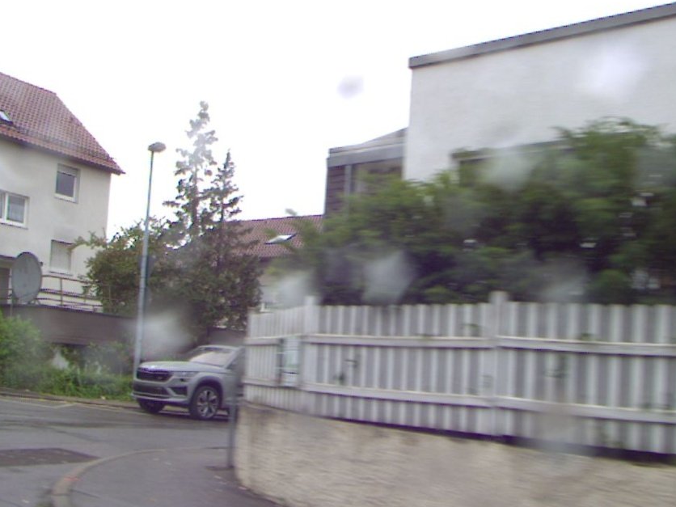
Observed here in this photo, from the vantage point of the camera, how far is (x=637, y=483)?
4617 mm

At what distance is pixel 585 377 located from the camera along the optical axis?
197 inches

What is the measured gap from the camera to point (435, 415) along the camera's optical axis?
18.2ft

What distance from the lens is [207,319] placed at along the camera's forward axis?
21.4 meters

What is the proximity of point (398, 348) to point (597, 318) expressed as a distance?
59.2 inches

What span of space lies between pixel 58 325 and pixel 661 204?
1645 cm

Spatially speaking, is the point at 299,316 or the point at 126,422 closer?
the point at 299,316

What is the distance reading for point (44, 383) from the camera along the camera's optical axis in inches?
682

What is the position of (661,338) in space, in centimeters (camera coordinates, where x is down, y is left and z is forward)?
(49, -195, 476)

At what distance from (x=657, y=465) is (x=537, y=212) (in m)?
1.79

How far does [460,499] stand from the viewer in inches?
204

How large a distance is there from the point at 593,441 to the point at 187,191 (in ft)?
62.7

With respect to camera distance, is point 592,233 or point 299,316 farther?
point 299,316

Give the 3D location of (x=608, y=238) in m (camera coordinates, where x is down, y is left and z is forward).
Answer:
(-0.09, -1.72, 5.12)

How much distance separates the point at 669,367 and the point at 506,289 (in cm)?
127

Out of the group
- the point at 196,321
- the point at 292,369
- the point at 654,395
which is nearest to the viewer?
the point at 654,395

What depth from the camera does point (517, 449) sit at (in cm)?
507

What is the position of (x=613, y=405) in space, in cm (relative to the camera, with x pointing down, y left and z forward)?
(91, -171, 487)

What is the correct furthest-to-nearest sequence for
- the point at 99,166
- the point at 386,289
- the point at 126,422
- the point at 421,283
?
the point at 99,166 → the point at 126,422 → the point at 386,289 → the point at 421,283

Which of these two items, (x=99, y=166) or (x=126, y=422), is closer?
(x=126, y=422)

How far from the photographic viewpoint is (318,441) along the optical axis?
244 inches

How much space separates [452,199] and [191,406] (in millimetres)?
11492

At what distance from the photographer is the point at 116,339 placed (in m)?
20.7
